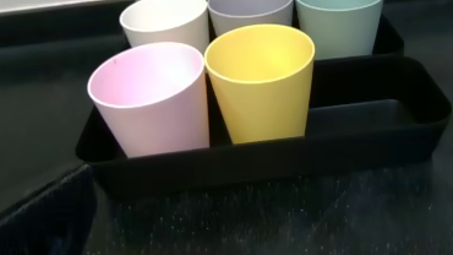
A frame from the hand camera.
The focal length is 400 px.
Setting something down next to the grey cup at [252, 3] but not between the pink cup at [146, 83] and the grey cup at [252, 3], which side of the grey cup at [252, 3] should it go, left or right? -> right
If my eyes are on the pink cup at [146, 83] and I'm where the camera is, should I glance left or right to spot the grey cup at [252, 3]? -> right
